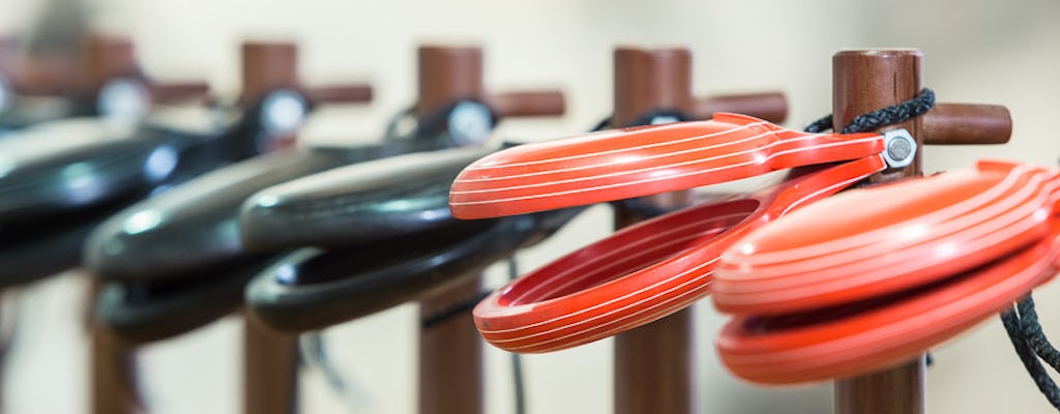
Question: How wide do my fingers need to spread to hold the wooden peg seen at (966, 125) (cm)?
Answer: 1 centimetre.

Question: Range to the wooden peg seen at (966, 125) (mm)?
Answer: 480 millimetres.

